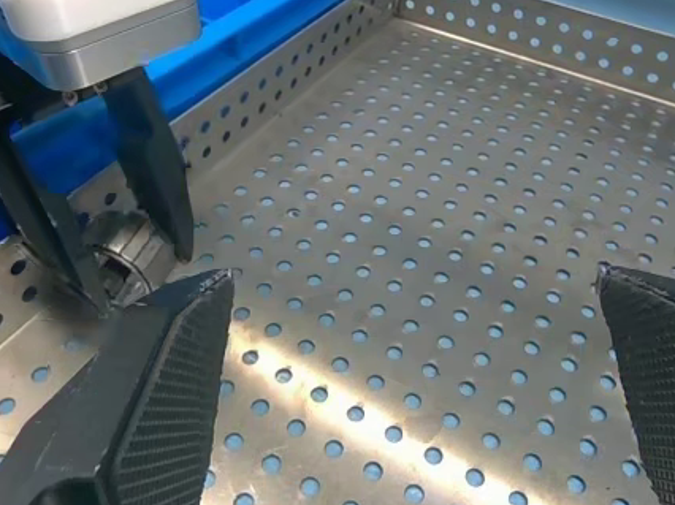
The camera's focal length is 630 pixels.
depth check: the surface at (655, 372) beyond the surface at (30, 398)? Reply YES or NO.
NO
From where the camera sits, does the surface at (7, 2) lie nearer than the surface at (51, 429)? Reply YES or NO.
NO
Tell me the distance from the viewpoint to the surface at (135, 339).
7.4 cm
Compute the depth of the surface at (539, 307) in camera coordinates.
28.7 cm
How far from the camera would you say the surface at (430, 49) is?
43.9 cm
